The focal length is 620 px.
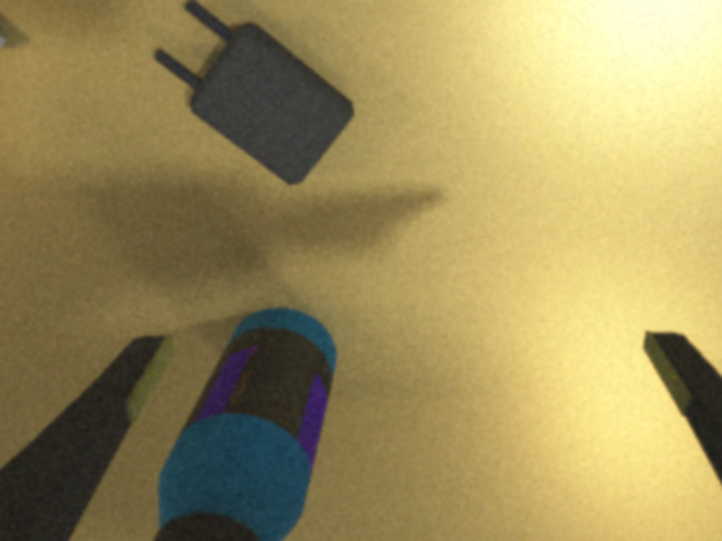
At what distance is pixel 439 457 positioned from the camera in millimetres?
272

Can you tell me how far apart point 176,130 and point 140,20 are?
0.118 feet

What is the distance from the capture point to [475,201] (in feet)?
0.717

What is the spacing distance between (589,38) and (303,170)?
0.102 meters

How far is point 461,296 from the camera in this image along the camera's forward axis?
23.6 centimetres

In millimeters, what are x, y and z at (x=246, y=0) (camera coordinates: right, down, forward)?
(-36, -85, 197)

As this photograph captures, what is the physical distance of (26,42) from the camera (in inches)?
8.26

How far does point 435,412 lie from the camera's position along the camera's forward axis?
0.857ft

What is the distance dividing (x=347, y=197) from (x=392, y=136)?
0.091ft

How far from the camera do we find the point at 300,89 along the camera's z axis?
19.2 centimetres

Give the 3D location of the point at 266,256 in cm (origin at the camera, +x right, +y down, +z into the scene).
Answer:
(-3.5, -0.5, 23.6)

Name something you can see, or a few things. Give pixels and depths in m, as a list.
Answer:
- plug (264, 99): 0.195 m
- bottle (239, 475): 0.172 m

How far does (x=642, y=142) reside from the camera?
0.203m

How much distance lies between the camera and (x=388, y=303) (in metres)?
0.240
